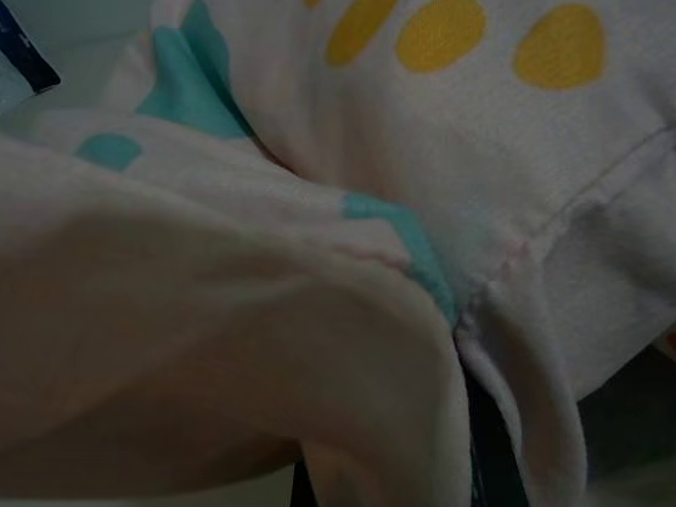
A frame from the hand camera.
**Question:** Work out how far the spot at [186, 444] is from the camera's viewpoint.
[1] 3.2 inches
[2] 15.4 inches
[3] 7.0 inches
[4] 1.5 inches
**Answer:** [1] 3.2 inches

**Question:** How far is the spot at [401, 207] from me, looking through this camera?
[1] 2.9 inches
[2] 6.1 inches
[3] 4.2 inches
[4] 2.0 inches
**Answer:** [1] 2.9 inches

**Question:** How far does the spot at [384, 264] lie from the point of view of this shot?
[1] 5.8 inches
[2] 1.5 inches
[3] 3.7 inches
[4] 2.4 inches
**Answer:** [4] 2.4 inches

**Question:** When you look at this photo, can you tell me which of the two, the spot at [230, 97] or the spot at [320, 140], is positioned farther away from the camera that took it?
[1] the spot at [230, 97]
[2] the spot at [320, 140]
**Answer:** [1] the spot at [230, 97]

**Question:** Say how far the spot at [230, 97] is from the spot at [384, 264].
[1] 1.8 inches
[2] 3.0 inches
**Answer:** [2] 3.0 inches

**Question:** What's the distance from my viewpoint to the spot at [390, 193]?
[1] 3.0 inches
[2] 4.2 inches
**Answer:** [1] 3.0 inches

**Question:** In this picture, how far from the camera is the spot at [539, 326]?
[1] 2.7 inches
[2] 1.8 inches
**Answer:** [1] 2.7 inches

